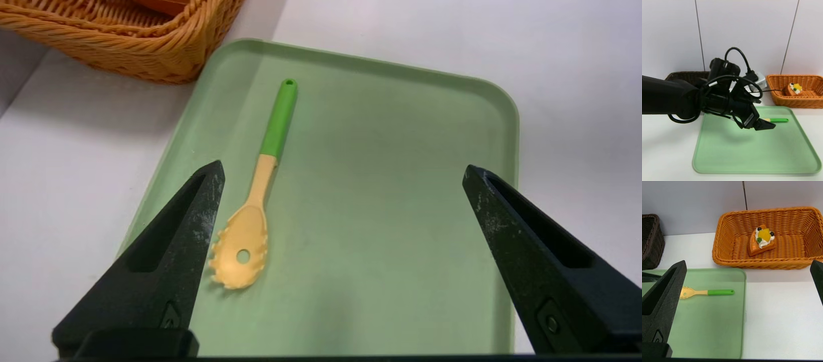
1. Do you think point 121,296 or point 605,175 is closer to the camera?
point 121,296
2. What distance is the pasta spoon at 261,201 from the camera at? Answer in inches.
9.2 inches
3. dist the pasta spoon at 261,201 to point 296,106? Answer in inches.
3.6 inches
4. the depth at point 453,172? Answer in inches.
9.9 inches
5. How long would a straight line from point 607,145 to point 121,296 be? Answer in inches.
13.2 inches
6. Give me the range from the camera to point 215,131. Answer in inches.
10.6 inches
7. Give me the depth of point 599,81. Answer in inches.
10.9 inches
